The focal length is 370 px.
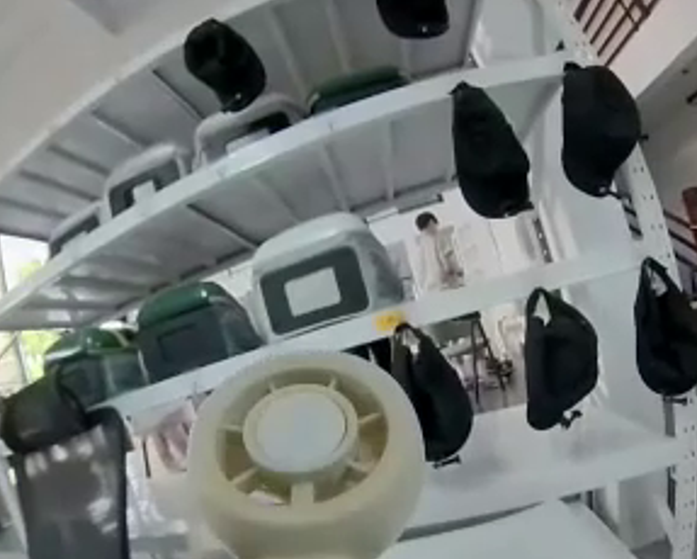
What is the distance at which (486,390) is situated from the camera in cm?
292.3

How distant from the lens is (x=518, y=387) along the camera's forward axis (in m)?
2.853

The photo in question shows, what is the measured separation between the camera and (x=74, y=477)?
0.614 metres

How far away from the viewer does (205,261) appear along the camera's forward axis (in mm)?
1368

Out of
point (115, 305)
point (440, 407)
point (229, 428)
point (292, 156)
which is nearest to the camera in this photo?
point (229, 428)

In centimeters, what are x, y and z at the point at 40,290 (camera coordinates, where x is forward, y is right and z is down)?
(85.7, -86.7, -2.3)

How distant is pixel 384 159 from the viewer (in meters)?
1.027

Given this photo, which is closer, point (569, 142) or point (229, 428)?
point (229, 428)

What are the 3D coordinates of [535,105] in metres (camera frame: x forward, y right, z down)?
(0.913, 0.471, -0.461)

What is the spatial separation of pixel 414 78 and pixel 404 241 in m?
3.023

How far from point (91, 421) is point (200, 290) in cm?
42.5

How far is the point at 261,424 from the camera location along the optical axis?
0.317 ft

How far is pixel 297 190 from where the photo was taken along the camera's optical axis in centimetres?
106.6

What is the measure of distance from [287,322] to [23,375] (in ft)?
17.461

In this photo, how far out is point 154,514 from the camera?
0.868 m

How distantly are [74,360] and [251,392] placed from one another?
1115 millimetres

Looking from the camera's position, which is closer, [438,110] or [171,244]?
[438,110]

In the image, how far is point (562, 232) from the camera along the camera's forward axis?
1166 millimetres

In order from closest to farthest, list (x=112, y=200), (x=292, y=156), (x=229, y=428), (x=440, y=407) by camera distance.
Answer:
1. (x=229, y=428)
2. (x=440, y=407)
3. (x=292, y=156)
4. (x=112, y=200)

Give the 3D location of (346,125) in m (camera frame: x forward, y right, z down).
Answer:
(0.766, -0.002, -0.316)

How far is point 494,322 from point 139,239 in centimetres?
366.5

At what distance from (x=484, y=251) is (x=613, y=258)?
3.786 metres

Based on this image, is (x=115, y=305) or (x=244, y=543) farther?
(x=115, y=305)
